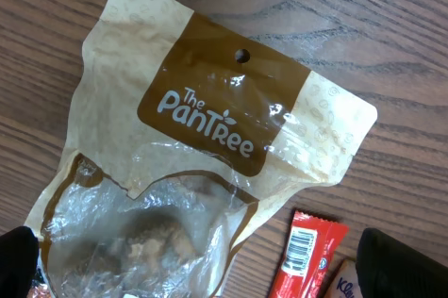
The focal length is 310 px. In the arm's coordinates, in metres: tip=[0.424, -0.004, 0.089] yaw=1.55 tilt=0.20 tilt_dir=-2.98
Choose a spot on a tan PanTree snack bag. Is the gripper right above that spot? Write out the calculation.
Tan PanTree snack bag: pixel (212, 127)
Going straight down, the gripper lands at: (196, 168)
Gap right in the image ~ 0.008 m
Gap up in the image ~ 0.021 m
Image right, in the arm's axes = (cos(yaw), sin(yaw)) = (cos(1.55), sin(1.55)) = (0.021, 1.000)
Image up, in the arm's axes = (-sin(yaw), cos(yaw)) = (-1.000, 0.021)
Move = gap right * image right + gap up * image up = 0.008 * (0.021, 1.000) + 0.021 * (-1.000, 0.021) = (-0.021, 0.008) m
Target = tip + move = (0.424, -0.004) + (-0.021, 0.008) = (0.403, 0.004) m
Distance to move = sqrt((-0.021)**2 + 0.008**2) = 0.022 m
Lined up (within 0.02 m)? 0.022 >= 0.02, so no
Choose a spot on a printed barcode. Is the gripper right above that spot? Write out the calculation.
Printed barcode: pixel (302, 239)
Going straight down, the gripper lands at: (196, 168)
Gap right in the image ~ 0.066 m
Gap up in the image ~ -0.053 m
Image right, in the arm's axes = (cos(yaw), sin(yaw)) = (cos(1.55), sin(1.55)) = (0.021, 1.000)
Image up, in the arm's axes = (-sin(yaw), cos(yaw)) = (-1.000, 0.021)
Move = gap right * image right + gap up * image up = 0.066 * (0.021, 1.000) + (-0.053) * (-1.000, 0.021) = (0.054, 0.065) m
Target = tip + move = (0.424, -0.004) + (0.054, 0.065) = (0.478, 0.061) m
Distance to move = sqrt(0.054**2 + 0.065**2) = 0.085 m
Lined up (within 0.02 m)? 0.085 >= 0.02, so no
